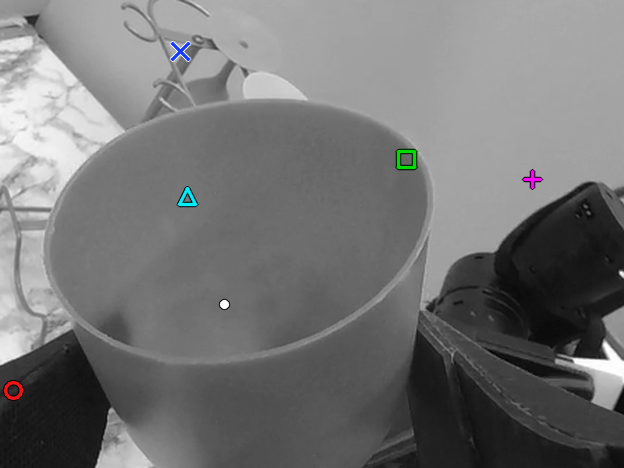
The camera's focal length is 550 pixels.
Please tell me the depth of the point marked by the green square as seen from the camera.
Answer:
Approximately 12.4 centimetres
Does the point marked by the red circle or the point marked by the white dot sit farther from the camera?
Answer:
The point marked by the white dot
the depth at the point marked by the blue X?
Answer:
Approximately 81.3 centimetres
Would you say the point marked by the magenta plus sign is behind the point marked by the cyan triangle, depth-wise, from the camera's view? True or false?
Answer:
True
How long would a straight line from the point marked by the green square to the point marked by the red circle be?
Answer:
Approximately 9.0 centimetres
